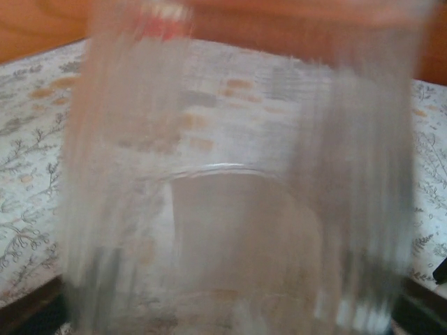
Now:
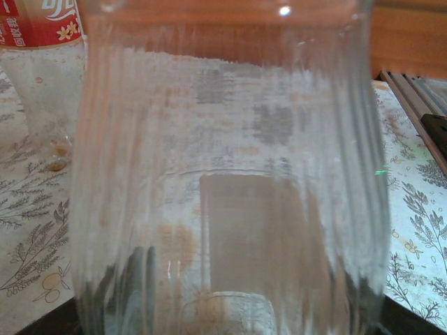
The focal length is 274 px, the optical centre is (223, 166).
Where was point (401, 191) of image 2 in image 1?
out of view
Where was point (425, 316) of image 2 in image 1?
out of view
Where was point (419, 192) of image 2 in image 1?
out of view
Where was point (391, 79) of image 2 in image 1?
out of view
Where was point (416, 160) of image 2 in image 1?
out of view
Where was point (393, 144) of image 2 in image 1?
out of view
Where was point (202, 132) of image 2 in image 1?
[277, 127]
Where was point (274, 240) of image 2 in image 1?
[349, 241]
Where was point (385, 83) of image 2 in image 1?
out of view
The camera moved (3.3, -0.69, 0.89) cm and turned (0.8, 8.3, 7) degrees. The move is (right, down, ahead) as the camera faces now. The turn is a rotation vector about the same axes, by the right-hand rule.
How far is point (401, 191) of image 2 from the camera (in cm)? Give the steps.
Same point in image 1: out of view, so can't triangulate
Depth ≈ 27.9 cm
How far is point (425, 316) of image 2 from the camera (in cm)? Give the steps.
Same point in image 1: out of view, so can't triangulate
Depth ≈ 18.1 cm
